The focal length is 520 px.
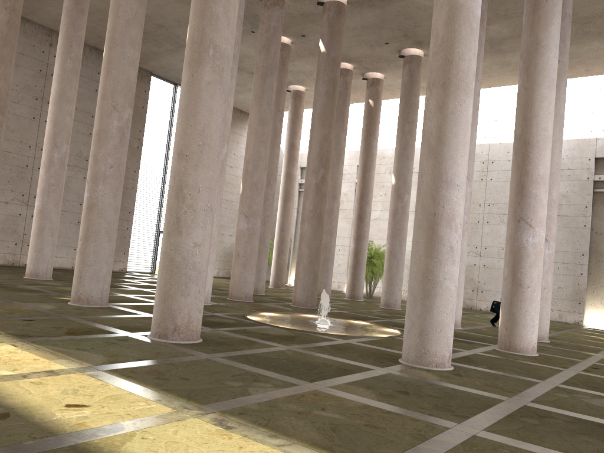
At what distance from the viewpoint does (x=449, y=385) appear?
23.5ft

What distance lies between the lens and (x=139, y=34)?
12.2m

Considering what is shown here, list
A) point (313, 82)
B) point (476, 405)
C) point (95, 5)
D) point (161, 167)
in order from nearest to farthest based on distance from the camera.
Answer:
point (476, 405)
point (95, 5)
point (313, 82)
point (161, 167)

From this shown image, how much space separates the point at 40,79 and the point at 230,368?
2088cm

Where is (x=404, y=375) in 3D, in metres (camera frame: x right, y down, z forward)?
(1.47, 2.14, 7.53)

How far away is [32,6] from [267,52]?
1070cm

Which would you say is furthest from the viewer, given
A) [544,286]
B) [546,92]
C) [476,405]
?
[544,286]

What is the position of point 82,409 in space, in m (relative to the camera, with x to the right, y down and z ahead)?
(-1.91, 1.58, 4.54)

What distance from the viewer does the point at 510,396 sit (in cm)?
686

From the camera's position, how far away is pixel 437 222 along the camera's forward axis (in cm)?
844

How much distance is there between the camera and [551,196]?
1442 centimetres

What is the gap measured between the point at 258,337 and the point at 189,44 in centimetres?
525

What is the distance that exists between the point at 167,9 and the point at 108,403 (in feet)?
60.5

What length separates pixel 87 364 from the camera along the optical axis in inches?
244

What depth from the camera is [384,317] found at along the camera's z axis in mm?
16474

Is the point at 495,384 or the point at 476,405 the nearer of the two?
the point at 476,405

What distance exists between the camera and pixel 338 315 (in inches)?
616

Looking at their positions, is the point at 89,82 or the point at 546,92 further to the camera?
the point at 89,82

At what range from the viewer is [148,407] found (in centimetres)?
477

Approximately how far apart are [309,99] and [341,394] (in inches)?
978

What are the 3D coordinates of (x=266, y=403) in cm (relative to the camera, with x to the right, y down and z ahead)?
(-36, 180, 533)

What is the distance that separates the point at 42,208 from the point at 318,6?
11.7 m
